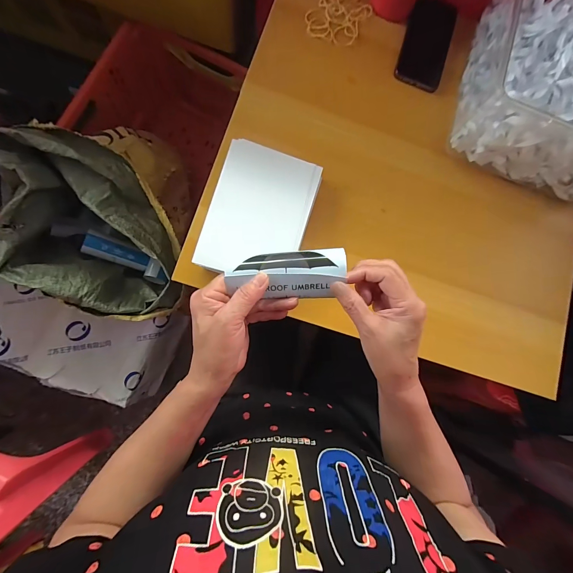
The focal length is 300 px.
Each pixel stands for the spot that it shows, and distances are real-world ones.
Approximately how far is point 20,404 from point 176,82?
1033 millimetres

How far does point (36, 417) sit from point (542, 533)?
5.561 ft

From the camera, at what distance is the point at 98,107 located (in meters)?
0.771

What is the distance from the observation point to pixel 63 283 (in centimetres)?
54.8

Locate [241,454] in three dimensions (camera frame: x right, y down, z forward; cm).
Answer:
(-4.2, 15.7, 27.9)

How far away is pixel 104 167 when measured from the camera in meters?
0.541

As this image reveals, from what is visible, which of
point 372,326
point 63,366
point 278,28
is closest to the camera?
point 372,326

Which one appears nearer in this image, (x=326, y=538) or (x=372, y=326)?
(x=326, y=538)

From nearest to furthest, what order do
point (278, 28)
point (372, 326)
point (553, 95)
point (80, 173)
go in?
point (372, 326)
point (553, 95)
point (278, 28)
point (80, 173)

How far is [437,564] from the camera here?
21.4 centimetres

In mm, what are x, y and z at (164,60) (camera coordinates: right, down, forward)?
(-343, -635, 840)

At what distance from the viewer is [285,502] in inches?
9.21

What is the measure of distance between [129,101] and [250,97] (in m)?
0.607

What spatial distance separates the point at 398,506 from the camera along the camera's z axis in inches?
9.93

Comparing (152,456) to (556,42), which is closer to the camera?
(152,456)

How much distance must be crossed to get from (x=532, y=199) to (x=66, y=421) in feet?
4.082

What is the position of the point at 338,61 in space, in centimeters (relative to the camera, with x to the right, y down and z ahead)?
(8.3, -36.1, 47.9)

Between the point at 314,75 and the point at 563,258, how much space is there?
497mm

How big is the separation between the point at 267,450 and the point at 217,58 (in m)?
0.869

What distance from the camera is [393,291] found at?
0.888 feet

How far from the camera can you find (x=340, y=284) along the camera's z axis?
0.280 m

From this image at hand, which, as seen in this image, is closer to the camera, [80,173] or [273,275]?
[273,275]

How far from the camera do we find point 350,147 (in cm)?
46.8
